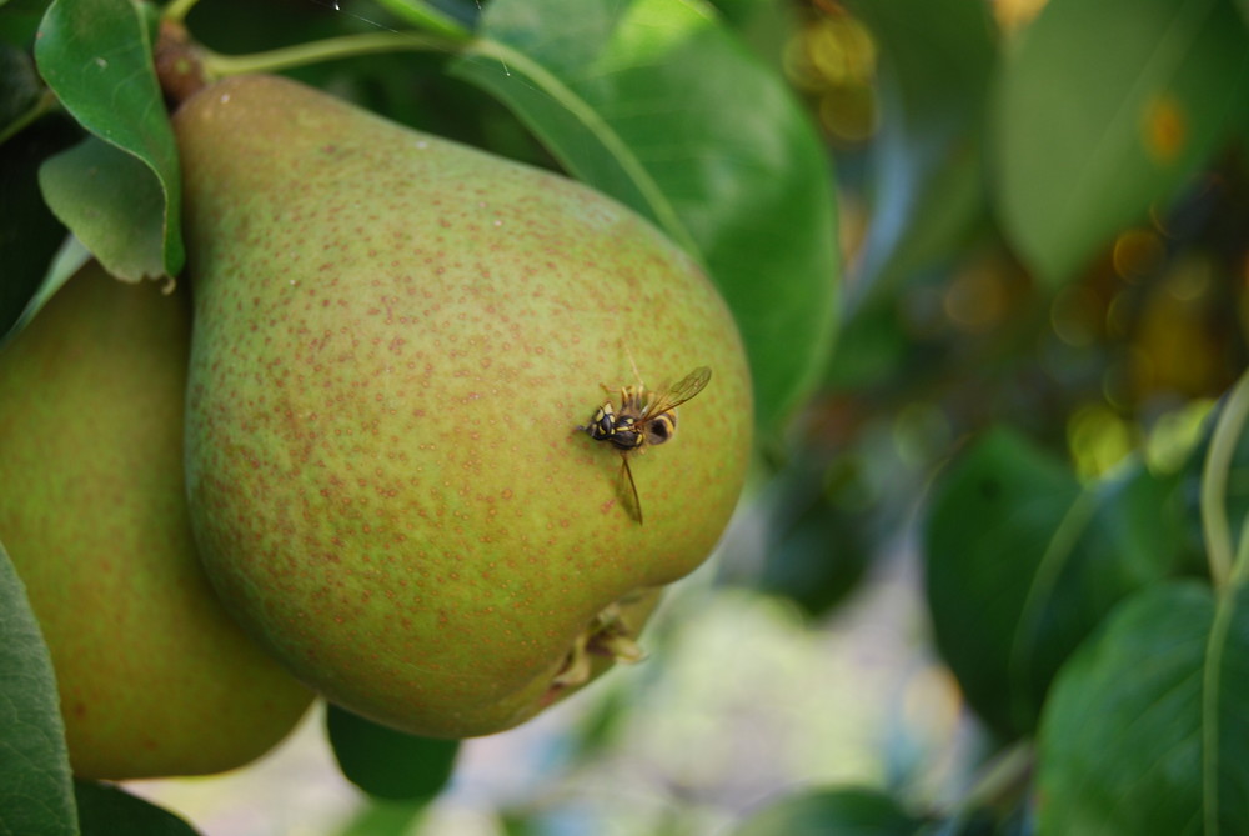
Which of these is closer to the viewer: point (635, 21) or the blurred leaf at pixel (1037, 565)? point (635, 21)
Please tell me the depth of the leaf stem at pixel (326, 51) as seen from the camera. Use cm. 26.7 cm
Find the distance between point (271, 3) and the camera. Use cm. 30.8 cm
